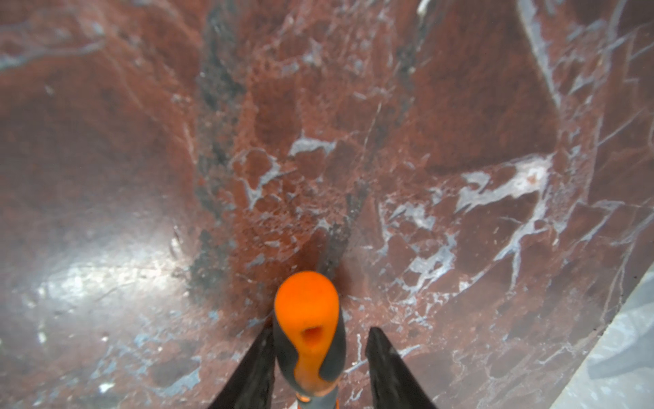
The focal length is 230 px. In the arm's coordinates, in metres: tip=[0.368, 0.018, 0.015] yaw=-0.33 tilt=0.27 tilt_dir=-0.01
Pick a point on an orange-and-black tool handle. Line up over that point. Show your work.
Orange-and-black tool handle: pixel (307, 317)
Where the gripper would land: (315, 337)
Gap right in the picture ≈ -0.007 m
Gap up in the picture ≈ 0.025 m
Picture right, in the arm's axes = (cos(yaw), sin(yaw)) = (cos(-0.33), sin(-0.33)) = (0.946, -0.324)
Picture up, in the arm's axes = (-sin(yaw), cos(yaw)) = (0.324, 0.946)
Move = gap right × picture right + gap up × picture up = -0.007 × (0.946, -0.324) + 0.025 × (0.324, 0.946) = (0.001, 0.026) m
Goal = tip + move = (0.368, 0.018) + (0.001, 0.026) = (0.369, 0.044) m
Distance to move = √(0.001² + 0.026²) = 0.026 m
Lined up to begin with (within 0.02 m)? 0.026 ≥ 0.02, so no
